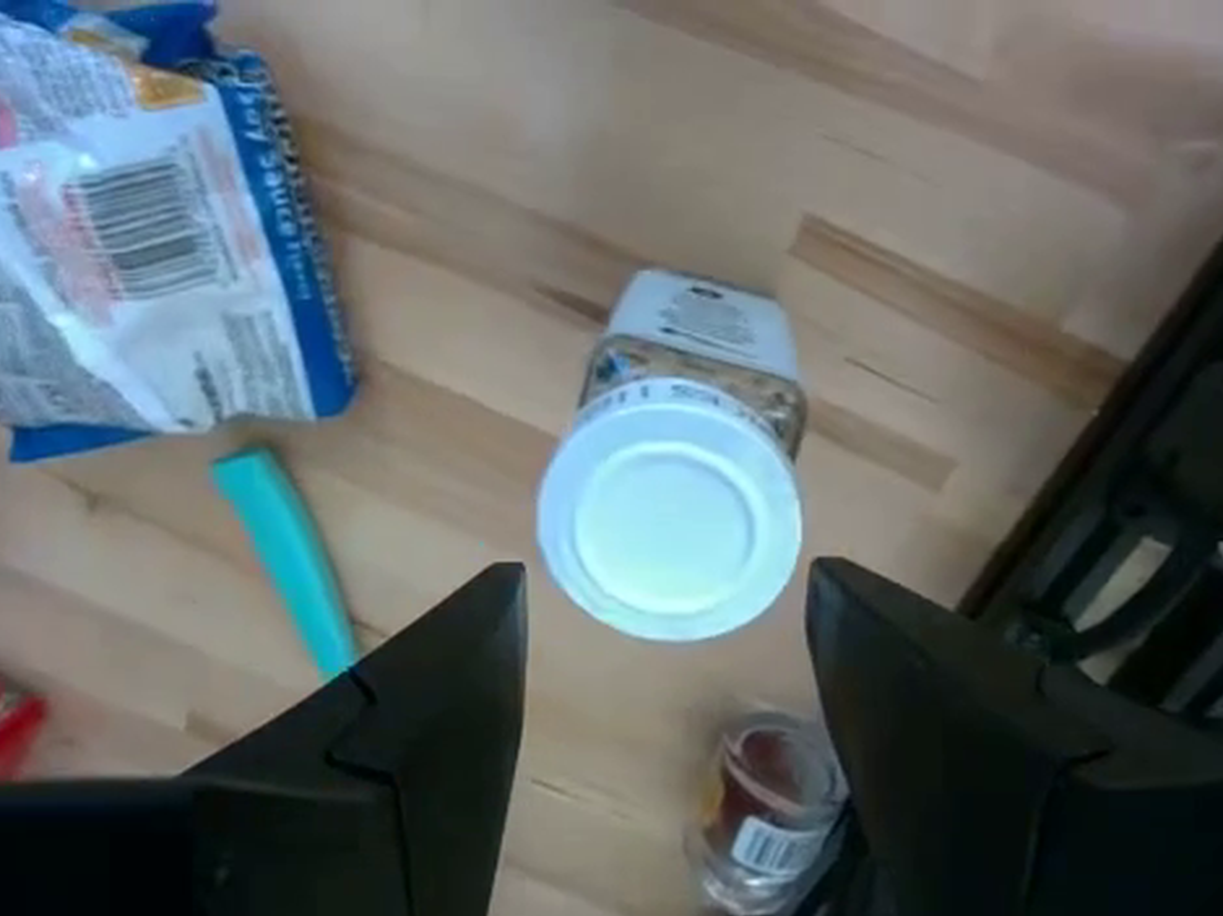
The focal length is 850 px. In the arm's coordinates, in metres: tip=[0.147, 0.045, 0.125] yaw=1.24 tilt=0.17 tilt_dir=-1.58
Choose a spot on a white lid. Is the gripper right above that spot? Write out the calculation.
White lid: pixel (670, 537)
Going straight down, the gripper lands at: (701, 502)
Offset right in the picture ≈ -0.005 m
Offset up in the picture ≈ -0.007 m
Picture right, in the arm's axes = (cos(yaw), sin(yaw)) = (cos(1.24), sin(1.24)) = (0.325, 0.946)
Picture up, in the arm's axes = (-sin(yaw), cos(yaw)) = (-0.946, 0.325)
Move = offset right * picture right + offset up * picture up = -0.005 * (0.325, 0.946) + (-0.007) * (-0.946, 0.325) = (0.005, -0.007) m
New position = tip + move = (0.147, 0.045) + (0.005, -0.007) = (0.152, 0.038) m
Length of the move = sqrt(0.005^2 + (-0.007)^2) = 0.009 m
Lined up (within 0.02 m)? 0.009 < 0.02, so yes
